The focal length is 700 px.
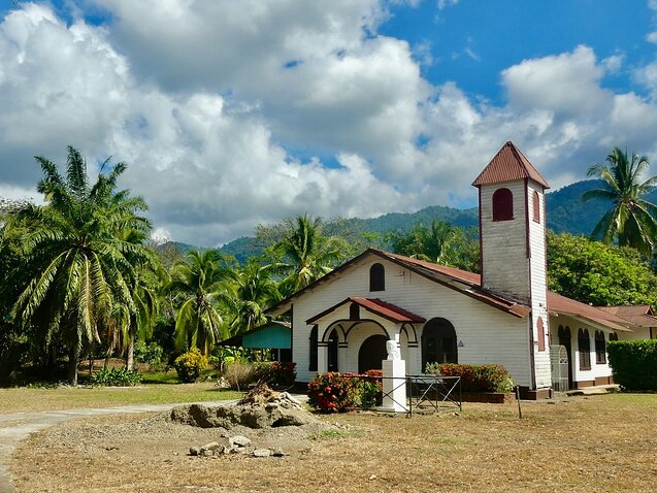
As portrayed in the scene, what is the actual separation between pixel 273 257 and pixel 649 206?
2923 cm

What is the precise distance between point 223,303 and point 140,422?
27.2 metres

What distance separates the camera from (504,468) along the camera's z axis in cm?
1082

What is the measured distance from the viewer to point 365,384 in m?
20.1

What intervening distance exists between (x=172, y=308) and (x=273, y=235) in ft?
79.2

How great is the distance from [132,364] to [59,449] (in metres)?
30.7

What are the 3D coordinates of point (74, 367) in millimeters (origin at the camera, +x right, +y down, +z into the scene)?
(-12948, 6187, 35449)

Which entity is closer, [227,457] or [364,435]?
[227,457]

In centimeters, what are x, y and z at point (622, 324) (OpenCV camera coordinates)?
(1446, 383, 3476)

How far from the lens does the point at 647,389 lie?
27696 millimetres

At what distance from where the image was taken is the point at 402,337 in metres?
27.5

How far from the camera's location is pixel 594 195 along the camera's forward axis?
177 feet

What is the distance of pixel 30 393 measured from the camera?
29.4 metres

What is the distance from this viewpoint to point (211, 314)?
42389mm

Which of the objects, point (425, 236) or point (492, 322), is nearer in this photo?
point (492, 322)

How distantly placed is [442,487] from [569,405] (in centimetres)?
1390

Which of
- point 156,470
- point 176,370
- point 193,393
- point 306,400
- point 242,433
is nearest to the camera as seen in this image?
point 156,470

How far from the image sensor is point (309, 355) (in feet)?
99.7

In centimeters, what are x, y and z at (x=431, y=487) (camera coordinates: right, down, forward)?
(138, 323, 943)

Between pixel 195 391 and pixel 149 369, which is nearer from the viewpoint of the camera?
pixel 195 391

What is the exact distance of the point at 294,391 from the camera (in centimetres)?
2880

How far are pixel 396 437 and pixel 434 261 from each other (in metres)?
50.3

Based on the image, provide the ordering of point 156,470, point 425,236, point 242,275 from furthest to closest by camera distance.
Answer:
point 425,236
point 242,275
point 156,470
